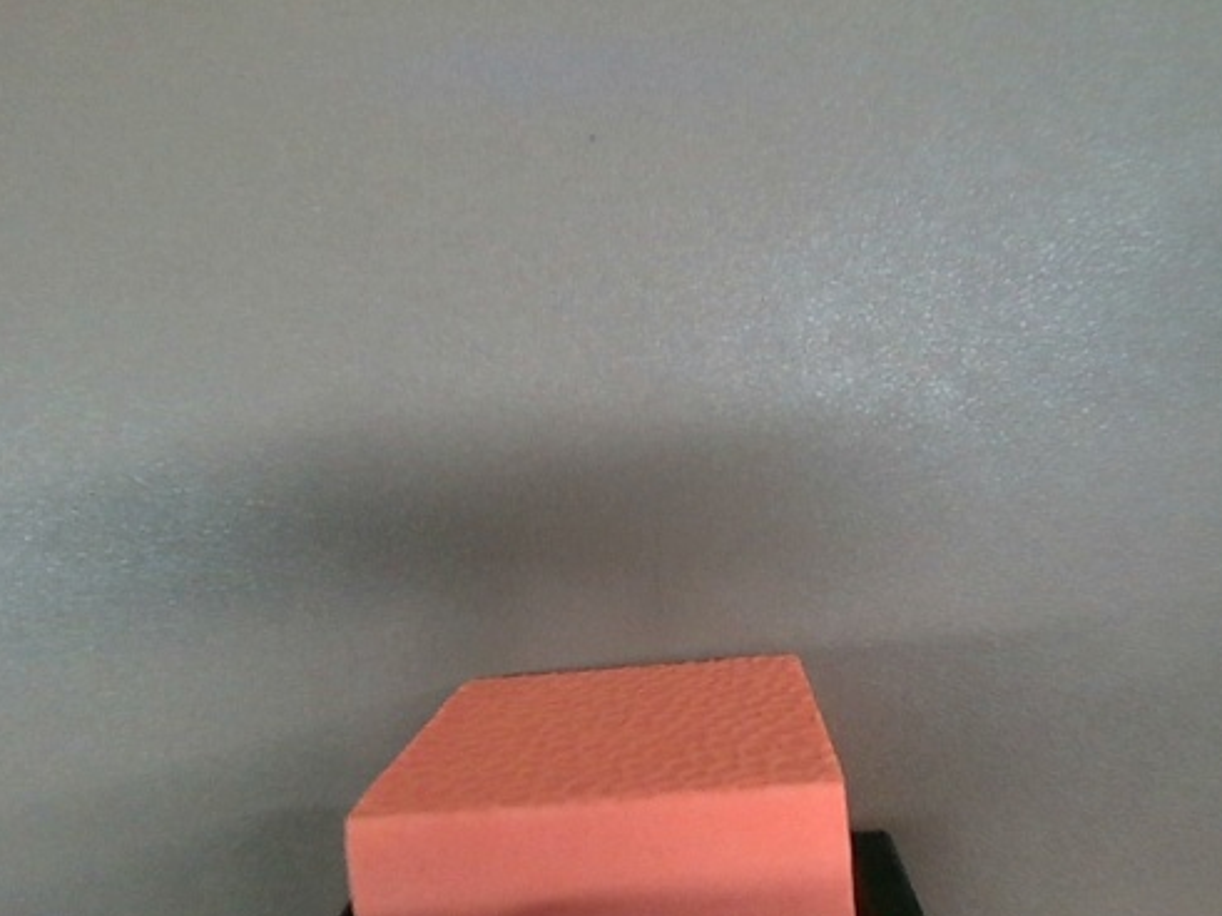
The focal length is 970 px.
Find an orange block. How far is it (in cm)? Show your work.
Location: (598, 862)
Opposite edges: (357, 913), (848, 878)
Size in the image = √((848 - 357)² + (913 - 878)²) = 492 px
Actual size ≈ 5.9 cm
Distance = focal length × actual size / size in the image = 970 × 5.9 / 492 = 11.6 cm
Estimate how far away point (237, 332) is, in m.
0.165
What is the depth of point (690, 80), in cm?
16.0
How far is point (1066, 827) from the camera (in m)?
0.170
